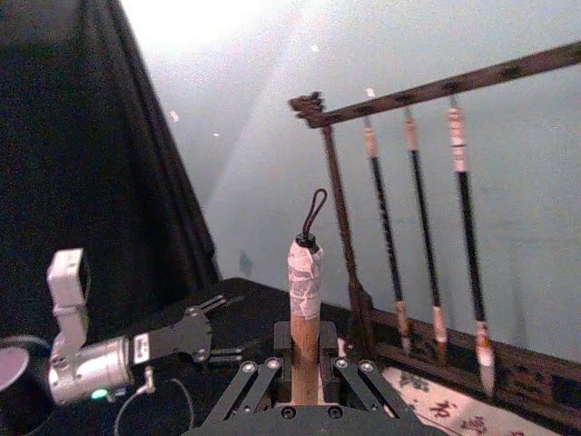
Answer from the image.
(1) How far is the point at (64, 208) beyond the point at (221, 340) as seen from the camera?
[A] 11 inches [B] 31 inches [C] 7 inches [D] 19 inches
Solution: C
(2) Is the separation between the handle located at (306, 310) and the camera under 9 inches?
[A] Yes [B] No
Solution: A
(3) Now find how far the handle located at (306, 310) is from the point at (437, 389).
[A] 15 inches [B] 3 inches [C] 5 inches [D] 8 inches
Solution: A
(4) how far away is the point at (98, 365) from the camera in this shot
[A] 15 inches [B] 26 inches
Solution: A
